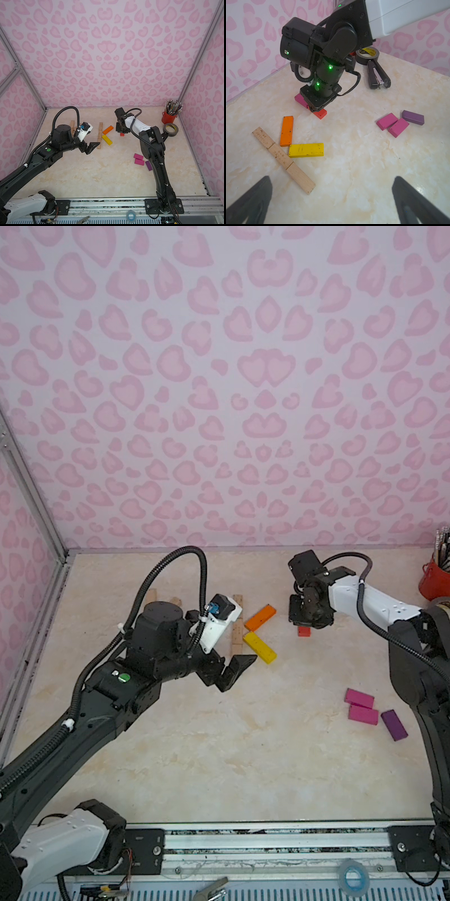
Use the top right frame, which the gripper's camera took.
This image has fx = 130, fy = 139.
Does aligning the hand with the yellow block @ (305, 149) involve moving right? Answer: No.
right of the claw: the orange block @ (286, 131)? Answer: No.
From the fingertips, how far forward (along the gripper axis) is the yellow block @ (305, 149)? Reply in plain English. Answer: Depth-wise, along the approach, the yellow block @ (305, 149) lies in front of the fingers by 7.5 inches.
